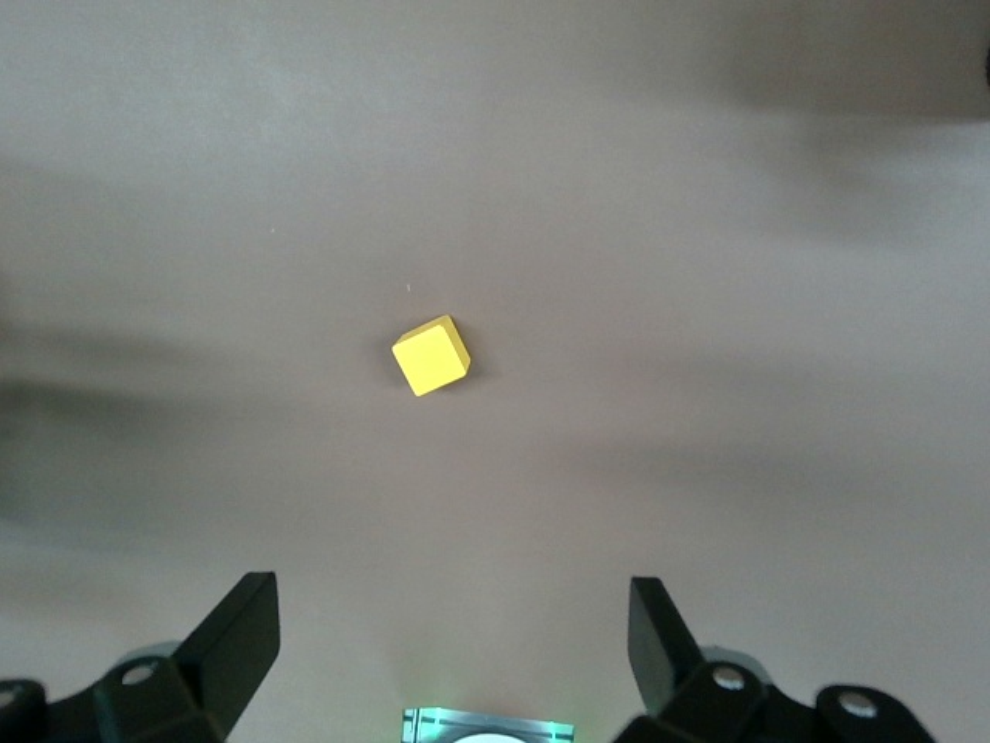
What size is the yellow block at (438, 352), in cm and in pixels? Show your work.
Actual size ≈ 5.7 cm
Edge pixels: (402, 371), (461, 341)
Size in the image = √((461 − 402)² + (371 − 341)²) = 66 px
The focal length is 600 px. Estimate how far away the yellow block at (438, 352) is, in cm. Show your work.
Distance from the camera = focal length × actual size / size in the image = 600 × 5.7 / 66 = 51.8 cm
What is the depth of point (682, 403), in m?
0.567
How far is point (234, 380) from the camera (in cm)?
57.9
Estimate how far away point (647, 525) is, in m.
0.602
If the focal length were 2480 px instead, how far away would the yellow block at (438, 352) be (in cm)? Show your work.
Distance from the camera = focal length × actual size / size in the image = 2480 × 5.7 / 66 = 214.2 cm
